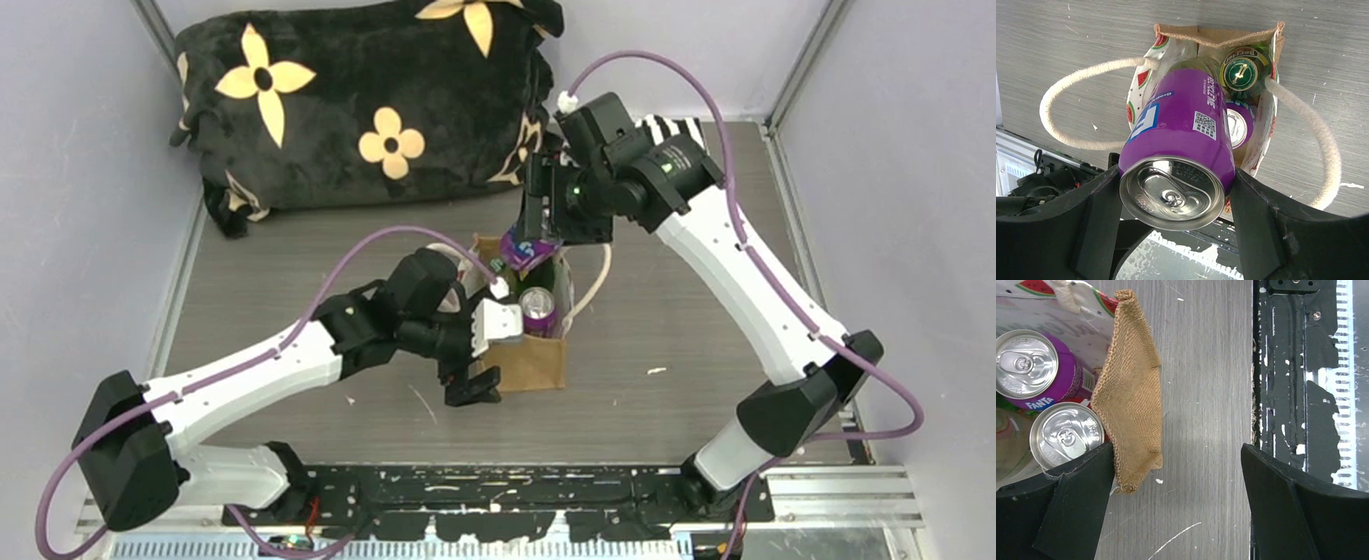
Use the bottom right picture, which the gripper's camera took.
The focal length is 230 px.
<question>Tell me if pixel <1221, 441> is farther away than the purple Fanta can @ <1031, 367>. Answer yes or no.</question>
<answer>Yes</answer>
<question>So how far is pixel <1155, 301> from the purple Fanta can @ <1031, 367>? A rough figure will do. Answer in a sentence.</question>
<answer>As the crow flies, pixel <1155, 301> to the purple Fanta can @ <1031, 367> is 19 centimeters.</answer>
<question>Check whether pixel <1136, 354> lies at a greater depth than pixel <1196, 296>. Answer yes or no.</question>
<answer>No</answer>
<question>Estimate, in the real 3D scene, the distance from pixel <1221, 441> to pixel <1368, 394>. A rough figure will do. Answer in a sentence.</question>
<answer>As the crow flies, pixel <1221, 441> to pixel <1368, 394> is 20 centimeters.</answer>
